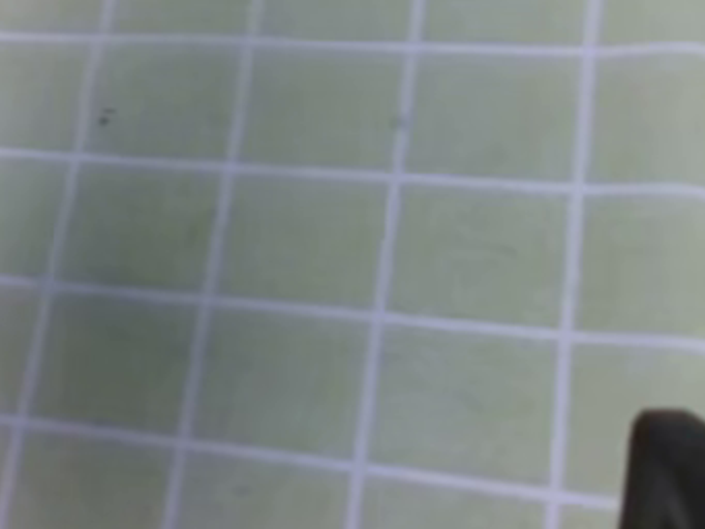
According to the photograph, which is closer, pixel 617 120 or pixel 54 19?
pixel 617 120

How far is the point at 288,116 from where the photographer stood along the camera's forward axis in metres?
0.345

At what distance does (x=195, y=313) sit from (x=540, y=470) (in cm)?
9.7

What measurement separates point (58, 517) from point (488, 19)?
174mm

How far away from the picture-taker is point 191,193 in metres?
0.343

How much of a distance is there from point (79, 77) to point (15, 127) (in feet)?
0.078

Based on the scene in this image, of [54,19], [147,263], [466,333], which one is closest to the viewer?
[466,333]

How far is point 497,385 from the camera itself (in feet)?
1.027

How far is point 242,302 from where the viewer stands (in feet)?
1.085

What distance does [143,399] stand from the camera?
327 millimetres

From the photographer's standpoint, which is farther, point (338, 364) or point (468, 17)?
point (468, 17)

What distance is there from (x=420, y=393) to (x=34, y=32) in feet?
0.522

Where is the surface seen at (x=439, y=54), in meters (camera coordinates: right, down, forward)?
(0.023, -0.057, 0.342)

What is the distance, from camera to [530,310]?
0.317 meters

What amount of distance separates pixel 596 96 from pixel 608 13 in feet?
0.078

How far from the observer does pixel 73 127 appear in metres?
0.356

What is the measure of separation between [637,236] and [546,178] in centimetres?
2.7

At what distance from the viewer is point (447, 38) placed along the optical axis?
0.343 metres

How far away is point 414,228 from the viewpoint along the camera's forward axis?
0.329 metres

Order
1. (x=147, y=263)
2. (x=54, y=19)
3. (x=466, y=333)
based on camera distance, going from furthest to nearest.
(x=54, y=19)
(x=147, y=263)
(x=466, y=333)

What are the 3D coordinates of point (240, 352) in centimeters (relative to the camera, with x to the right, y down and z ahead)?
(-2.9, 2.3, 32.7)

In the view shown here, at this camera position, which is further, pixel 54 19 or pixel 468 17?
pixel 54 19

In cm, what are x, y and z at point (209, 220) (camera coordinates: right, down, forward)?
(-3.9, -1.2, 34.0)
